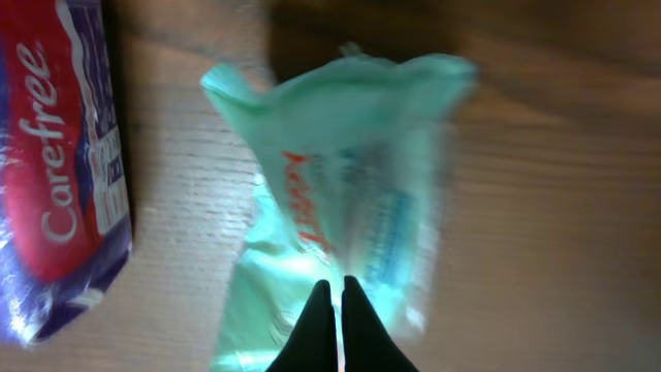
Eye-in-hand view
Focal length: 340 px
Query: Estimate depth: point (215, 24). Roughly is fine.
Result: Roughly 11 cm.
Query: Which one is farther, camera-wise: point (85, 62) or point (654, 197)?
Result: Point (654, 197).
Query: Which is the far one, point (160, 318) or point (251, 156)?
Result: Point (160, 318).
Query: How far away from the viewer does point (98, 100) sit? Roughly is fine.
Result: Roughly 10 cm.
